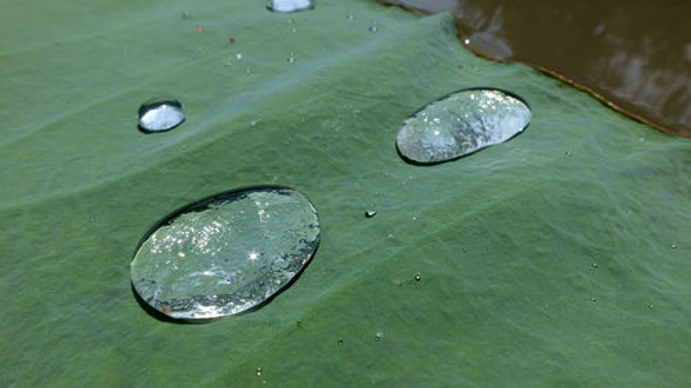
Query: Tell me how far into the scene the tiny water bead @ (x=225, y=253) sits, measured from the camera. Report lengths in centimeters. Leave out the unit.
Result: 7.0
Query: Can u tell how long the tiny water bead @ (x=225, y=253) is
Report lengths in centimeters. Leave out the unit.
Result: 2.1
